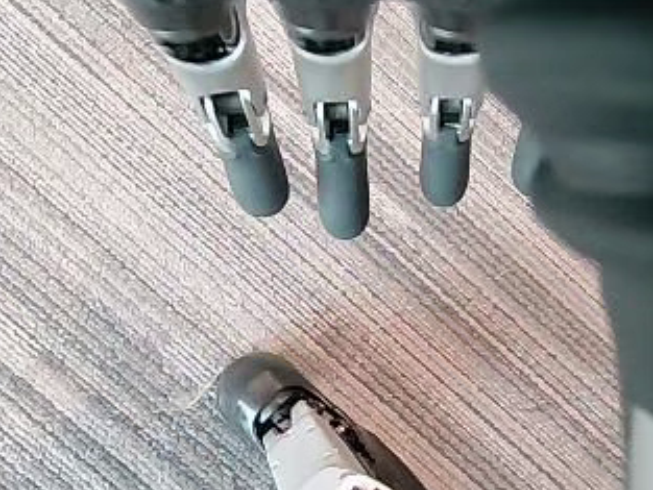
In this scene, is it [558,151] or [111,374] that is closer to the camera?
[558,151]

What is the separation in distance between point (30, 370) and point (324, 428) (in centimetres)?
23.3

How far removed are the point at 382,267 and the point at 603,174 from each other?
1.509 ft

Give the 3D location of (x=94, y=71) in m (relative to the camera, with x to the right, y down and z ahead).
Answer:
(-0.183, -0.136, 0.542)

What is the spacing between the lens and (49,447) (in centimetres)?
47.4

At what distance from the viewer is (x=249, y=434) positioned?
0.445m

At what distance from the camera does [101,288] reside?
0.502 meters

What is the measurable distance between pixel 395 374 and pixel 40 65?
370 mm

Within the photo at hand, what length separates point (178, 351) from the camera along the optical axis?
493 mm

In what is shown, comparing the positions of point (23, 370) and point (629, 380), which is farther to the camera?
point (23, 370)

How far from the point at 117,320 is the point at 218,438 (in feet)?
0.392

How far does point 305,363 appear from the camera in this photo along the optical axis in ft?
1.602

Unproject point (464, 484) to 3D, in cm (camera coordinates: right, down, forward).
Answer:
(10.6, 18.5, 46.2)

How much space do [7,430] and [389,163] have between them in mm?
357

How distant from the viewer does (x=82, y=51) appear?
544mm

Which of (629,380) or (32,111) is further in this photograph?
(32,111)

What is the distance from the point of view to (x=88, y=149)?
527 mm

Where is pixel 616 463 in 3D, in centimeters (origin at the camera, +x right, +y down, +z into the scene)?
(23.5, 17.7, 47.6)

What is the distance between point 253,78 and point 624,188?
0.111 meters

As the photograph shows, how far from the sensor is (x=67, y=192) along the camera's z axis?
0.517m

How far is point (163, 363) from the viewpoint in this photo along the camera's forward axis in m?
0.490
